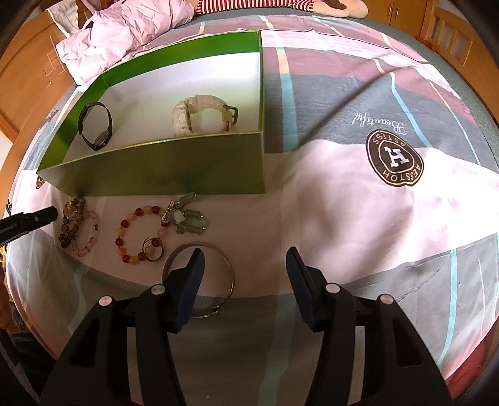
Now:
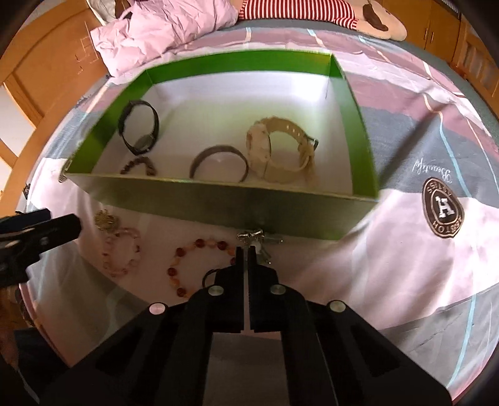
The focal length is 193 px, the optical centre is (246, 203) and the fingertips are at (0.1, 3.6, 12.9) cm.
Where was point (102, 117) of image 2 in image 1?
[64, 120]
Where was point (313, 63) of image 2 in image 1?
[246, 41]
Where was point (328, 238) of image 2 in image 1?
[253, 192]
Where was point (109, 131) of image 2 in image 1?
[73, 133]
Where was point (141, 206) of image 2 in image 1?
[98, 190]
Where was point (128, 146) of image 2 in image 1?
[88, 143]
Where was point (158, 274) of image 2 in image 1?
[110, 246]
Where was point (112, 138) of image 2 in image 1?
[75, 138]
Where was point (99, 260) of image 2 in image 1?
[69, 245]
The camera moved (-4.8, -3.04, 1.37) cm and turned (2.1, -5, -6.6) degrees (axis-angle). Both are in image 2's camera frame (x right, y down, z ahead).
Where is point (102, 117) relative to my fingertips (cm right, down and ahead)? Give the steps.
Same point in image 1: (64, 120)
Lens distortion: too large to triangulate
Depth ≈ 17.1 cm
Right of the camera ≈ -17.9 cm
Down from the camera ≈ -10.7 cm
From the fingertips = (right, down, depth) - fingertips = (-17.9, -10.7, 17.1) - (0.1, 3.6, 12.9) = (-18.0, -14.3, 4.2) cm
Between the fingers? no
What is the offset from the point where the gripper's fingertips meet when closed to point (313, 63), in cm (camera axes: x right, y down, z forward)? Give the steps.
Same point in image 1: (246, 41)
Lens distortion: too large to triangulate
Depth ≈ 18.2 cm
Right of the camera ≈ 8.3 cm
Down from the camera ≈ -17.5 cm
From the fingertips = (right, down, depth) - fingertips = (8.3, -17.5, 18.2) - (0.1, 3.6, 12.9) = (8.2, -21.1, 5.3) cm
Between the fingers? no
